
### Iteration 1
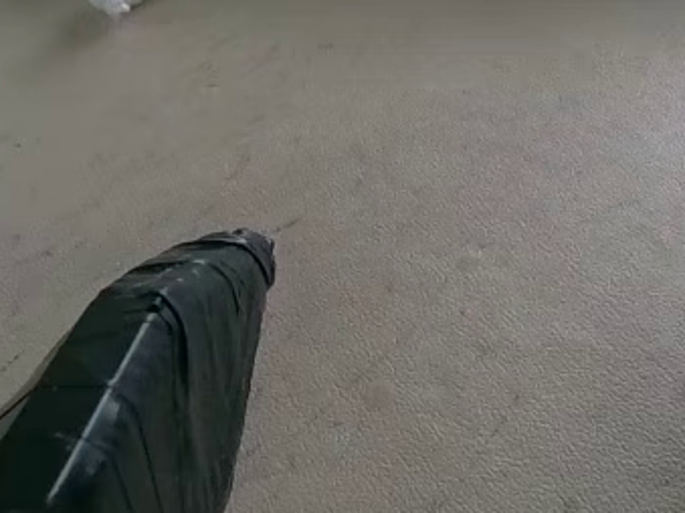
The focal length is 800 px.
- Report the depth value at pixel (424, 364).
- Estimated at 10.5 centimeters.

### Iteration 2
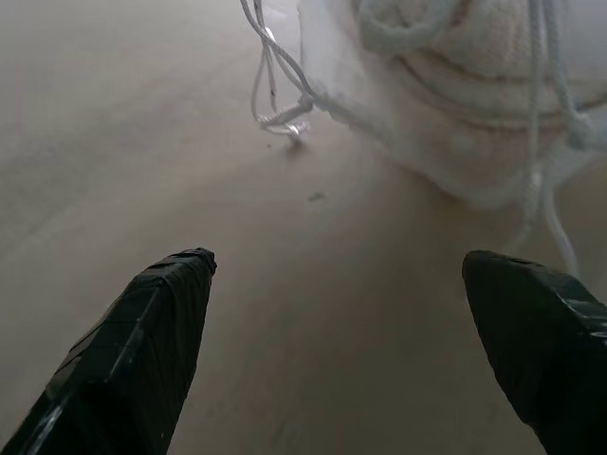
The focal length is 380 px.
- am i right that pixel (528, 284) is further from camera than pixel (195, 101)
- nope
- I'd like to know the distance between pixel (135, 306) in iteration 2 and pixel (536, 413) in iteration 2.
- Straight line: 7.7 centimeters.
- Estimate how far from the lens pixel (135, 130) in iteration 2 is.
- Estimated at 24.6 centimeters.
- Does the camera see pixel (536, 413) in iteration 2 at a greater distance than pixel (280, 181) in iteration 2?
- nope
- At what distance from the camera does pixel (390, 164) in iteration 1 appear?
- I'd estimate 12.8 centimeters.
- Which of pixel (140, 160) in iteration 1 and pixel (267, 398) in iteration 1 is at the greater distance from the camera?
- Pixel (140, 160) in iteration 1 is farther.
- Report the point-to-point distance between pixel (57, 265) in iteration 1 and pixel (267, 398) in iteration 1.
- Roughly 4.1 centimeters in a straight line.
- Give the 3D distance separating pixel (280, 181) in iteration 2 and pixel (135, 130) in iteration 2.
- 11.0 centimeters
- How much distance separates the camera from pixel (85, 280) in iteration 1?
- Approximately 12.2 centimeters.
